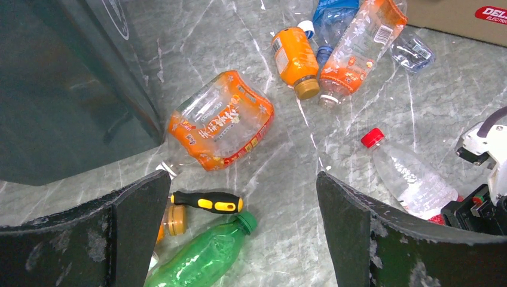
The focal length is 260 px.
The gripper is, relative to the crushed orange bottle near (x=222, y=123) in this image, on the right.
From the jaws, the green bottle near (x=203, y=257) is off to the left as seen in the photo.
Toward the green bottle near (x=203, y=257), the crushed orange bottle near (x=222, y=123) must move in the image in this vertical direction: down.
Best lateral move for the gripper to clear the yellow-handled screwdriver near (x=205, y=202): right.
the on-screen vertical direction for getting the crushed orange bottle near (x=222, y=123) to the yellow-handled screwdriver near (x=205, y=202) is down
